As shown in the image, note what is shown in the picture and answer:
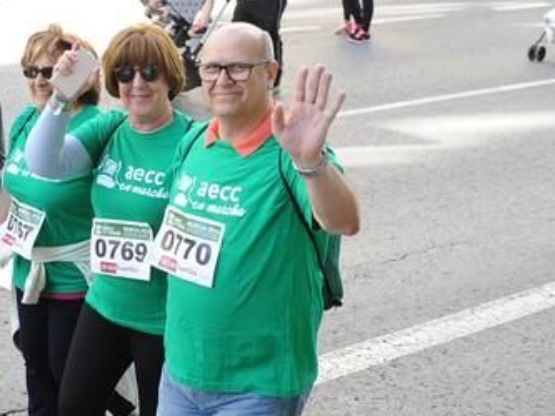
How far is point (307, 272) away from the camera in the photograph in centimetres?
354

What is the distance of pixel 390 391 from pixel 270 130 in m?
2.55

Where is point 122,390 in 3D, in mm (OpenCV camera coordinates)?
(-585, 690, 4782)

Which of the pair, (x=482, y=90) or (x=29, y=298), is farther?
(x=482, y=90)

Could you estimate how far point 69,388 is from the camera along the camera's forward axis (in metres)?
4.08

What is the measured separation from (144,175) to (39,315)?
0.75m

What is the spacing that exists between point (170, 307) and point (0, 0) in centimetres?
1386

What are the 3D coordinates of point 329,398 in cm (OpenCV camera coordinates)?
(23, 84, 569)

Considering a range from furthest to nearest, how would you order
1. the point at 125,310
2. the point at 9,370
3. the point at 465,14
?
the point at 465,14, the point at 9,370, the point at 125,310

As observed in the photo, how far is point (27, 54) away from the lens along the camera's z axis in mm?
4355

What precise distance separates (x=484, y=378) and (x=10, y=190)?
105 inches

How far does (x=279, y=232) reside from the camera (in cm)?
345

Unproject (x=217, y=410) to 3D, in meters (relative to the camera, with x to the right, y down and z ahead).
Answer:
(-0.17, 0.57, 3.59)

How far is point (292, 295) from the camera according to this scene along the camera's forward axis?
11.5 ft

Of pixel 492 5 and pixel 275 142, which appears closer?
pixel 275 142

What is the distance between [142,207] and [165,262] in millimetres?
366

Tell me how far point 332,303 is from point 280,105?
0.77 metres

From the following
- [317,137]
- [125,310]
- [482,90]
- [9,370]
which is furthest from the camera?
[482,90]

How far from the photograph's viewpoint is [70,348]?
4124 mm

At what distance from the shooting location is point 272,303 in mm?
3487

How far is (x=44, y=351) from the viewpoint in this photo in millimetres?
4436

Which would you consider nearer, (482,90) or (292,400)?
(292,400)

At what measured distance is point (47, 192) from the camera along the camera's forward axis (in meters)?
4.20
